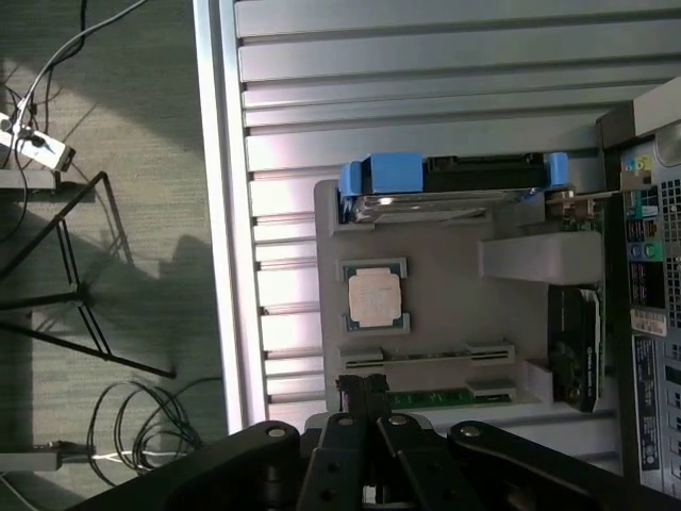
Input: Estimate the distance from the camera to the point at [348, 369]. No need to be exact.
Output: Depth: 36 cm.
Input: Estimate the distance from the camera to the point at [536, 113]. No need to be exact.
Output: Depth: 37 cm.
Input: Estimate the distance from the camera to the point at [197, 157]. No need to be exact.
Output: Depth: 119 cm.
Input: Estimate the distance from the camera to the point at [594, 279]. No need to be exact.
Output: Depth: 23 cm.
